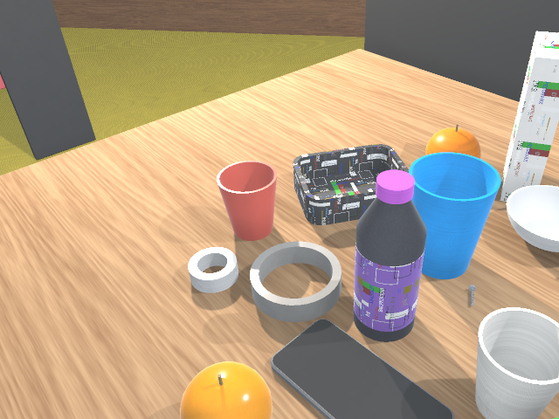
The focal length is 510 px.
Q1. Give the depth of the point at (379, 350) relative to the camera.
A1. approximately 46.0 centimeters

Q2. The tray seen at (341, 179) vs the cup seen at (451, 215), which is nearer the lens?
A2. the cup

Q3. Of the two, the bowl seen at (555, 217) and the point at (217, 140), which is closest to the camera?
A3. the bowl seen at (555, 217)

Q4. From where this photo was taken, how far away is the point at (88, 133)?
A4. approximately 248.1 centimeters

Q5. Checking: how far is the point at (554, 352) from my camera right now?
A5. approximately 37.8 centimeters

